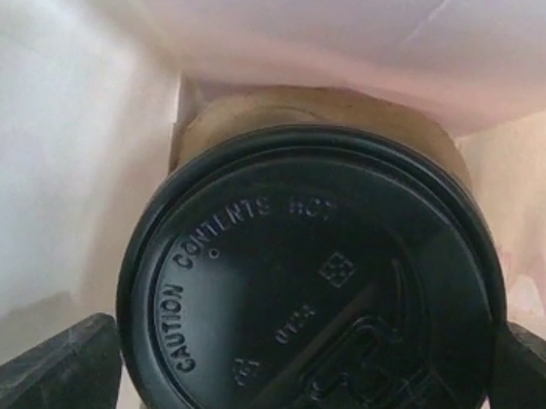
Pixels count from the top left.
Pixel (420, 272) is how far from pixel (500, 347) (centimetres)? 2.3 centimetres
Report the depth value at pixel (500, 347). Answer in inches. 5.2 inches
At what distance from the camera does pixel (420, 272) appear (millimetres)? 132 millimetres
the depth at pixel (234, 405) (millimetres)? 139 millimetres
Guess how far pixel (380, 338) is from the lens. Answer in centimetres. 13.4 centimetres
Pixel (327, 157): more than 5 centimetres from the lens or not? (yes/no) yes
